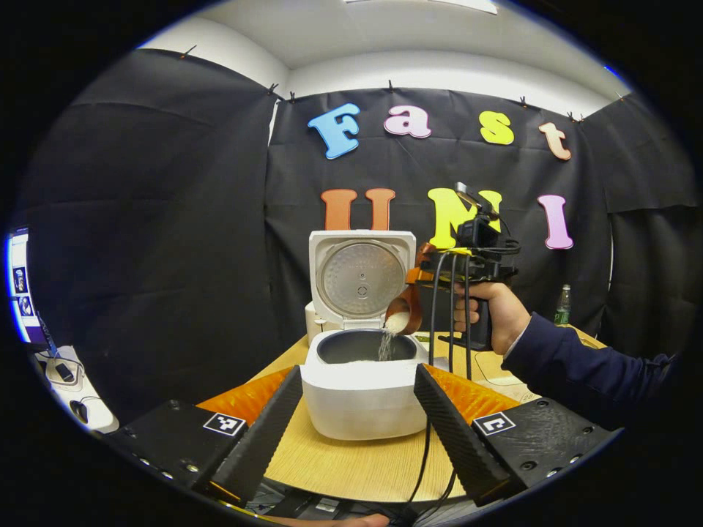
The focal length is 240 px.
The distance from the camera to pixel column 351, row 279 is 50.5 cm.
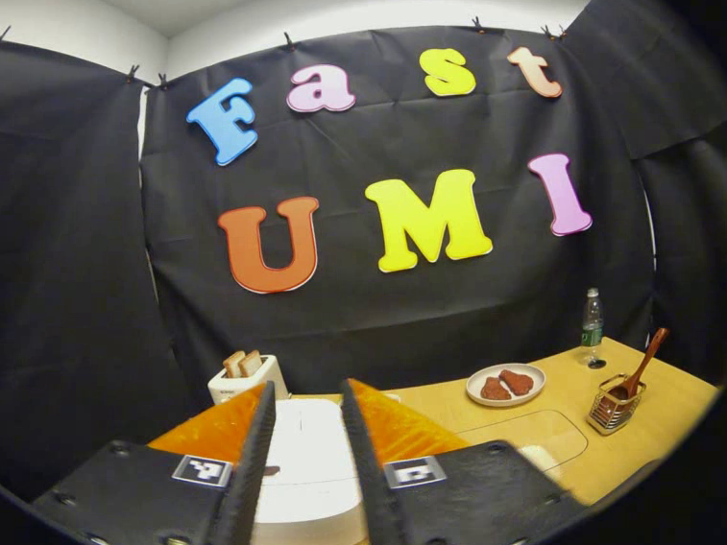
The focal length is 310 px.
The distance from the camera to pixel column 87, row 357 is 53.6 cm.
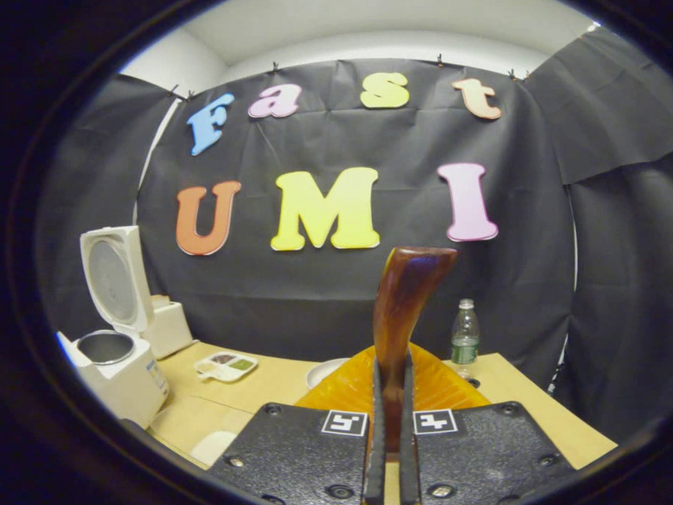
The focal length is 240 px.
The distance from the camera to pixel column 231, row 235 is 76.2 cm.
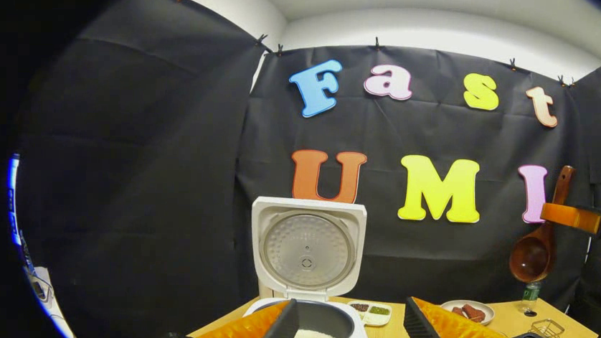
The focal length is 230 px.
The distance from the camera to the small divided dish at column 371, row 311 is 54.1 cm.
